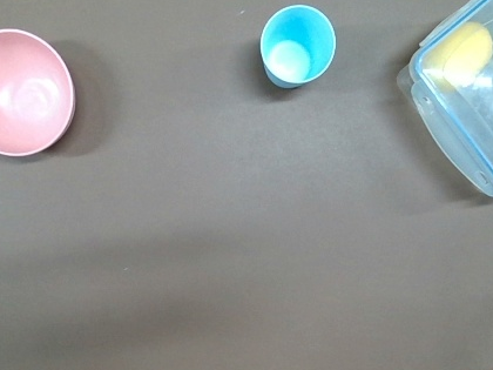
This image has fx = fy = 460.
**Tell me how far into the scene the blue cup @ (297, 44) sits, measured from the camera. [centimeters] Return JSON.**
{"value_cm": 53}

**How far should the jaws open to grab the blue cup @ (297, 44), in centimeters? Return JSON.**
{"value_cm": 8}

